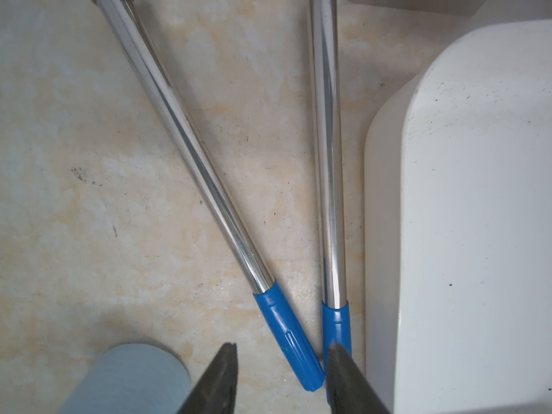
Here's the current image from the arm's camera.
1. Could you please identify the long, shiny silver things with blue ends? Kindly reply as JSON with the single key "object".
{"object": "metal poles with blue grips"}
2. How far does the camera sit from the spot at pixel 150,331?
The camera is separated from the spot at pixel 150,331 by 224 millimeters.
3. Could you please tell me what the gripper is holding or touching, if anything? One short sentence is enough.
The gripper does not appear to be holding anything.
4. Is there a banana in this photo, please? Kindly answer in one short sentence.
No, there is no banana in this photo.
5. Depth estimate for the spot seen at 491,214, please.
The spot seen at 491,214 appears at a camera distance of 217 millimeters.
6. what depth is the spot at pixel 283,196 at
The camera is separated from the spot at pixel 283,196 by 210 millimeters.
